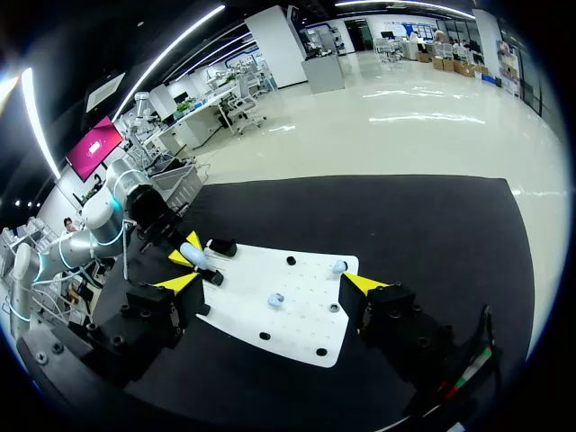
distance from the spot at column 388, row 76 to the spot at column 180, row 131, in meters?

They're about 4.779 meters apart.

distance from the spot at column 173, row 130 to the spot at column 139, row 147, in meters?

They're about 1.848 meters apart.

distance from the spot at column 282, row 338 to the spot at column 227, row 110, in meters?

They're about 3.874 meters apart.

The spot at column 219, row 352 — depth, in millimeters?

Close to 225 millimeters.

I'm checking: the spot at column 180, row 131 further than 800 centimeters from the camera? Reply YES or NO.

NO.

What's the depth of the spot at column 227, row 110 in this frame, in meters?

Its depth is about 3.291 meters.

